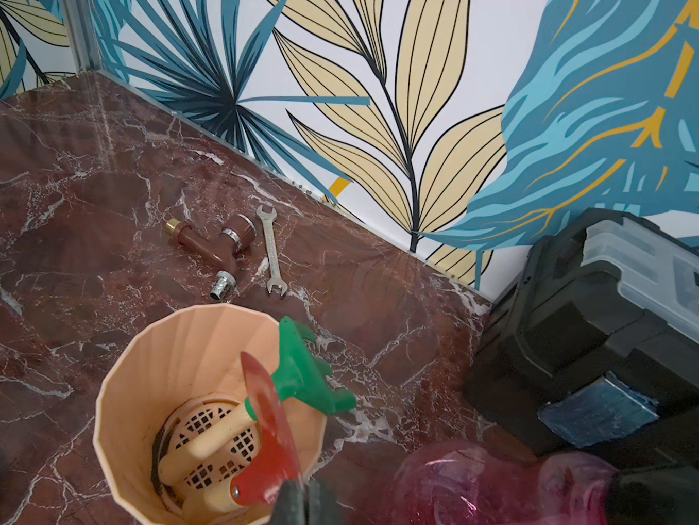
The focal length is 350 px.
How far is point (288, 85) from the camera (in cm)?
49.6
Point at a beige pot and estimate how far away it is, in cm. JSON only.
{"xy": [173, 385], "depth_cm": 29.1}
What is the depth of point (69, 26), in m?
0.59
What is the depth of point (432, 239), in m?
0.53
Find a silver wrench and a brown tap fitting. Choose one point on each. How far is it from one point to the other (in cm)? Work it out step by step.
Silver wrench: pixel (276, 282), depth ~ 43.0 cm
Brown tap fitting: pixel (221, 249), depth ~ 41.5 cm
Gap across the image ~ 7.4 cm
Depth gap = 43.0 - 41.5 = 1.5 cm
Total distance = sqrt(gap across the image**2 + depth gap**2) = sqrt(7.4**2 + 1.5**2) = 7.6 cm
